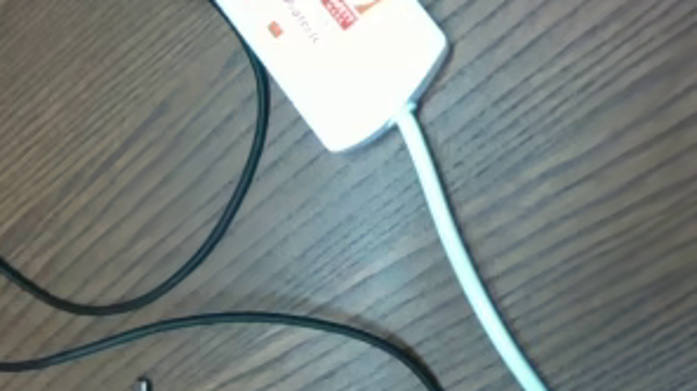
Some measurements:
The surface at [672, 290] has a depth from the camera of 32 cm.
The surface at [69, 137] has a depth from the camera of 37 cm.
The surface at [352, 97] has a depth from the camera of 32 cm.
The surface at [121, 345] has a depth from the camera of 37 cm.
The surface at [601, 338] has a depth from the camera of 33 cm.
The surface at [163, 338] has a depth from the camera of 36 cm.
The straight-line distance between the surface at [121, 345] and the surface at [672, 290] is 25 cm.
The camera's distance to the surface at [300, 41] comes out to 32 cm.
